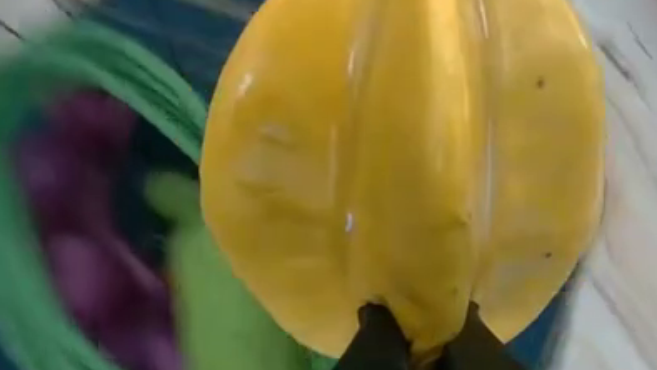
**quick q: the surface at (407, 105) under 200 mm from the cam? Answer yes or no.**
Yes.

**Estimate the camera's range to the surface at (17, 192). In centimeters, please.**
24.2 cm.

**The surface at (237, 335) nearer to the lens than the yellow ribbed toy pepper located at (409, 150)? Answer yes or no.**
No.

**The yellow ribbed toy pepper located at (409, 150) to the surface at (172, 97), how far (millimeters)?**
203 mm.

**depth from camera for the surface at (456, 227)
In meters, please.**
0.088 m.

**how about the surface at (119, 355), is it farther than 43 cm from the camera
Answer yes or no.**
No.

